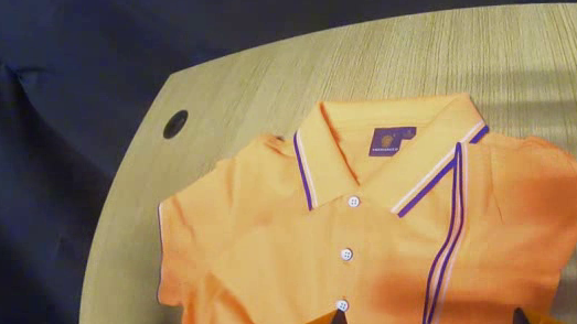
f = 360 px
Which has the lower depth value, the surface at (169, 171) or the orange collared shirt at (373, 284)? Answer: It's the orange collared shirt at (373, 284).
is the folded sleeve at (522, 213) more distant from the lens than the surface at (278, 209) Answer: No
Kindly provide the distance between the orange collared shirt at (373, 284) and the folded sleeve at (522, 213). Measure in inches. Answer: About 4.6 inches.
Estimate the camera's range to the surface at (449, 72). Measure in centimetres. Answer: Depth: 29.7 centimetres.
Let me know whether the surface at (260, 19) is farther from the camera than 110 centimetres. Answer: No
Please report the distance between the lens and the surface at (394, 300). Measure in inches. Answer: Depth: 8.4 inches.
